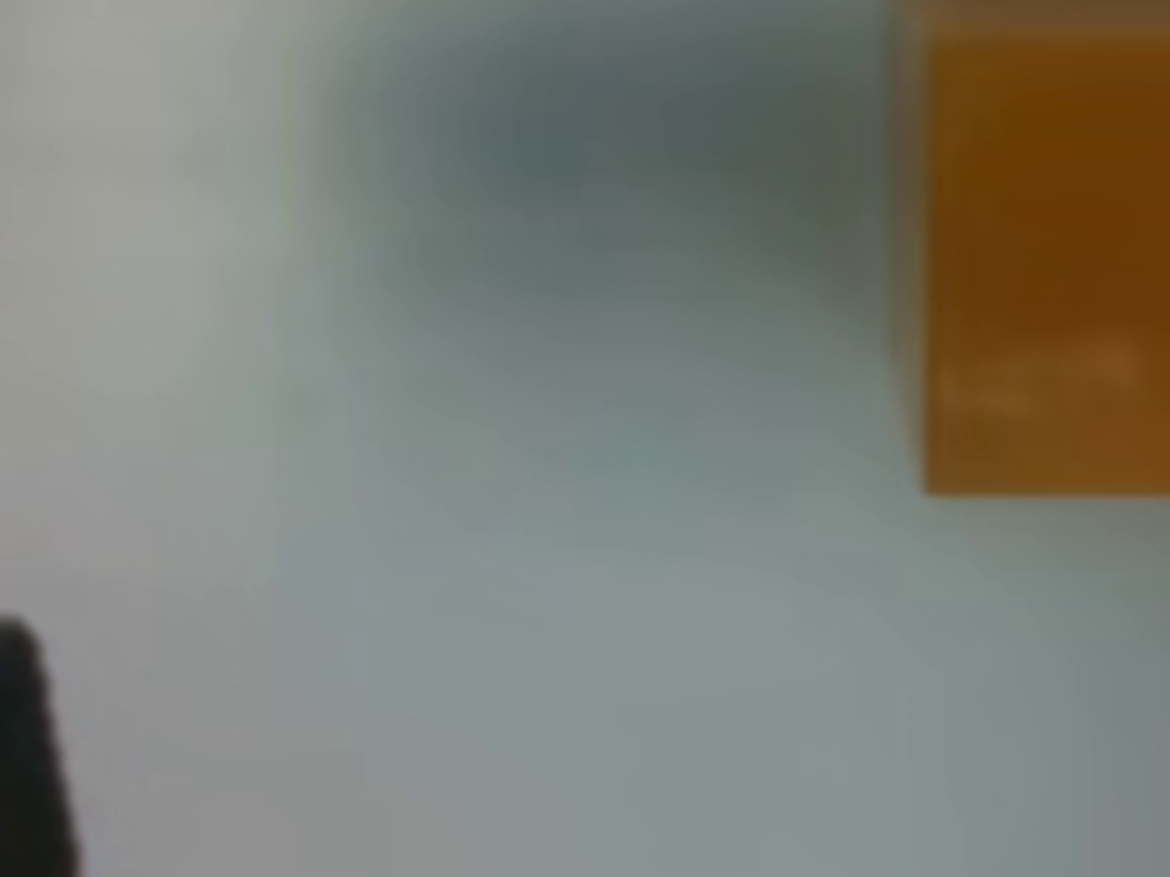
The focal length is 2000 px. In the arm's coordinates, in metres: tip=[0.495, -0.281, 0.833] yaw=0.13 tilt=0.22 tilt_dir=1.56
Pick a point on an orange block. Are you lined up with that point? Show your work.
Orange block: pixel (1145, 171)
Spot straight below the gripper: (804, 356)
Error right in the image ≈ 0.026 m
Error up in the image ≈ 0.024 m
Image right, in the arm's axes = (cos(yaw), sin(yaw)) = (cos(0.13), sin(0.13)) = (0.992, 0.130)
Image up, in the arm's axes = (-sin(yaw), cos(yaw)) = (-0.130, 0.992)
Move = error right × image right + error up × image up = 0.026 × (0.992, 0.130) + 0.024 × (-0.130, 0.992) = (0.023, 0.027) m
Goal = tip + move = (0.495, -0.281) + (0.023, 0.027) = (0.518, -0.254) m
Distance to move = √(0.023² + 0.027²) = 0.035 m
Lined up (within 0.02 m)? 0.035 ≥ 0.02, so no
